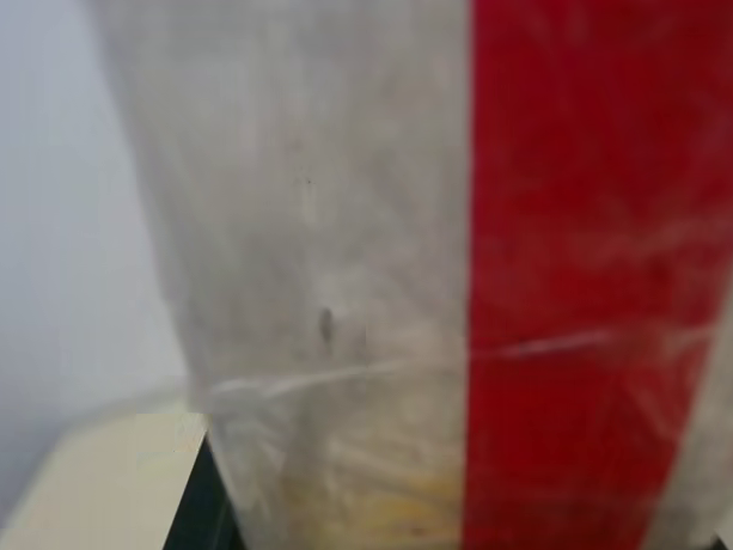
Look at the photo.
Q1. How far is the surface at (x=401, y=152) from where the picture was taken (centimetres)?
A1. ~18.7 centimeters

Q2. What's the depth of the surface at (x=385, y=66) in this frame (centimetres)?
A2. ~18.0 centimeters

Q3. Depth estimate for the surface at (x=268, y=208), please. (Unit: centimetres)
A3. ~21.3 centimeters

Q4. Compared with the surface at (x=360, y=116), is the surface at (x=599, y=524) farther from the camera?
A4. no

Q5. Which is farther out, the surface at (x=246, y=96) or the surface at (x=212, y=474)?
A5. the surface at (x=246, y=96)

